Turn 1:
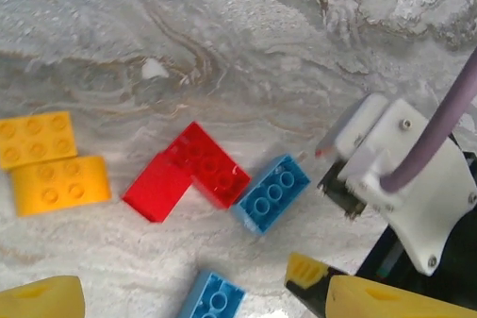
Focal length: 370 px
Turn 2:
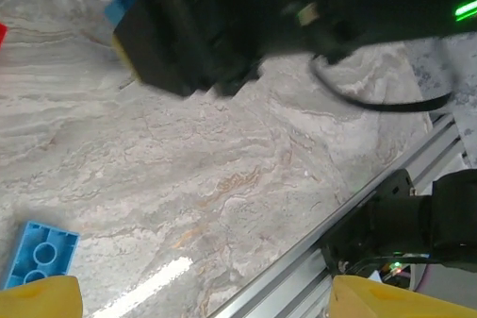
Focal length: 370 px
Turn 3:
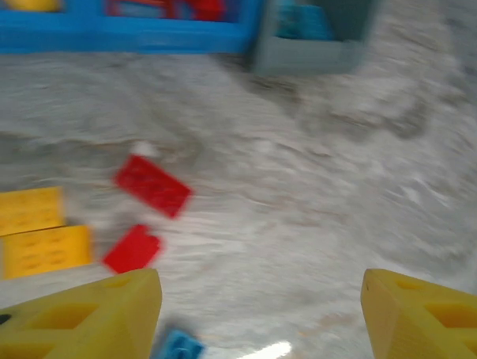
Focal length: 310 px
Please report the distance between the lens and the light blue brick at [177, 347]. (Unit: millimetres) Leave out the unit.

252

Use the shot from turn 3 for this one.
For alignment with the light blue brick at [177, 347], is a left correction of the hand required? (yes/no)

yes

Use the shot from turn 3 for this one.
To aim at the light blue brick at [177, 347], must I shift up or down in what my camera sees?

down

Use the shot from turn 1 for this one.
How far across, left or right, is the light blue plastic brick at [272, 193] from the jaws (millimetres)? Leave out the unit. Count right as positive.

55

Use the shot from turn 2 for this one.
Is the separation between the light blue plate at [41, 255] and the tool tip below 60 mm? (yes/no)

no

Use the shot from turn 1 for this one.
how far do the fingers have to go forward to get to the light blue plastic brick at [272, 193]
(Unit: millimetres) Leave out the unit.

189

